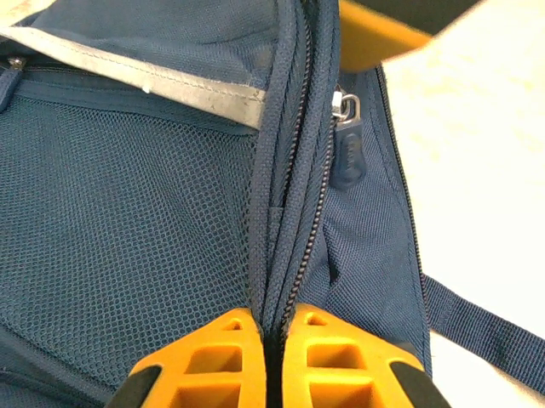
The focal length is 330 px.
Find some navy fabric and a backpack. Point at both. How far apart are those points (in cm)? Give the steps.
Navy fabric: at (509, 348), depth ≈ 17.0 cm
Backpack: at (188, 180), depth ≈ 12.9 cm
Gap in the image plane ≈ 17.6 cm
Depth gap = 17.0 - 12.9 = 4.1 cm
Straight-line distance = √(gap in the image plane² + depth gap²) = √(17.6² + 4.1²) = 18.1 cm
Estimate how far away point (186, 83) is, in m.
0.130
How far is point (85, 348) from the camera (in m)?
0.120
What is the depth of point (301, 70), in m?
0.093
